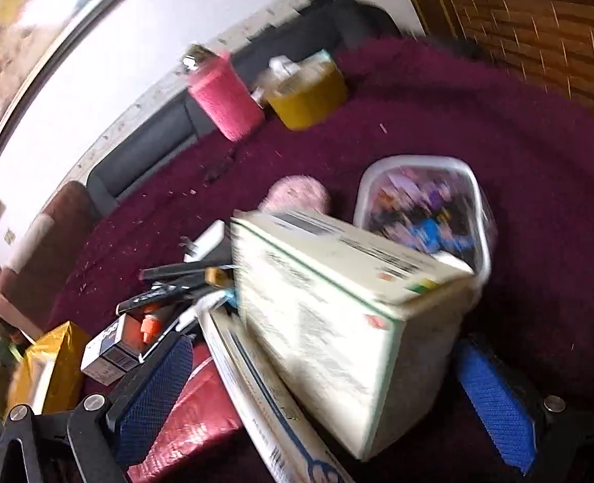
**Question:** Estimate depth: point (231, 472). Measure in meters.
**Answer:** Somewhere near 0.136 m.

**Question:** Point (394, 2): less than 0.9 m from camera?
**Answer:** nope

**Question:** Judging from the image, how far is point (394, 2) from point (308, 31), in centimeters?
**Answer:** It comes to 60.1 cm.

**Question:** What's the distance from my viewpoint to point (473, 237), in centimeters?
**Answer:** I'd say 13.0 cm.

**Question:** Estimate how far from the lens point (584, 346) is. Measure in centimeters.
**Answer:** Estimated at 8.6 cm.

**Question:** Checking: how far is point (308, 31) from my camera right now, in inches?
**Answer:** Roughly 49.1 in.

